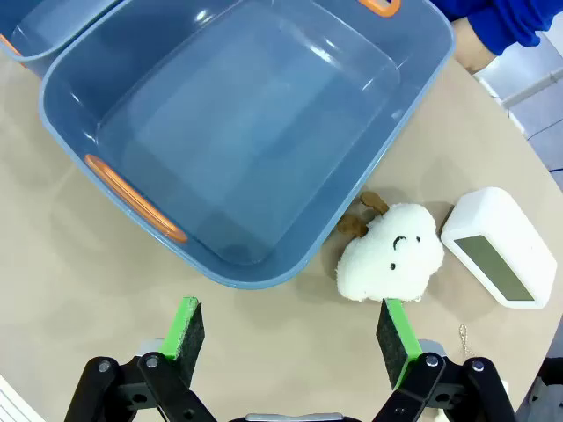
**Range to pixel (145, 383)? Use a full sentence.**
Pixel (145, 383) appears at a camera distance of 8.3 cm.

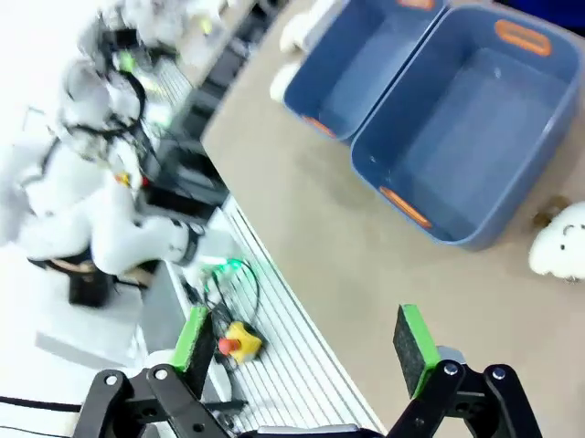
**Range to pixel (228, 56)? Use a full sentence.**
Pixel (228, 56) appears at a camera distance of 157.2 cm.

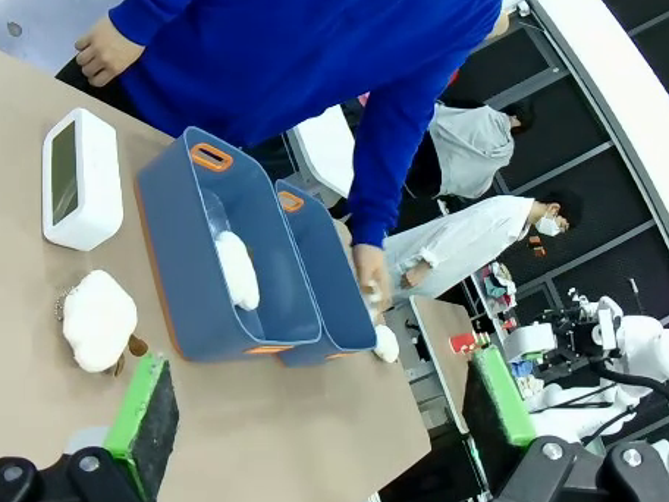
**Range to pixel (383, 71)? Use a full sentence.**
Pixel (383, 71) appears at a camera distance of 78.2 cm.

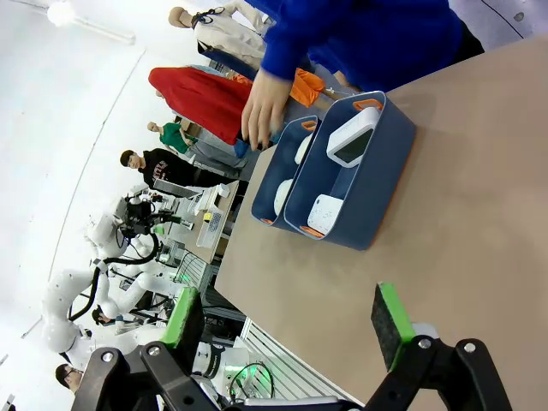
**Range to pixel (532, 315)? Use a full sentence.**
Pixel (532, 315) appears at a camera distance of 23.3 cm.

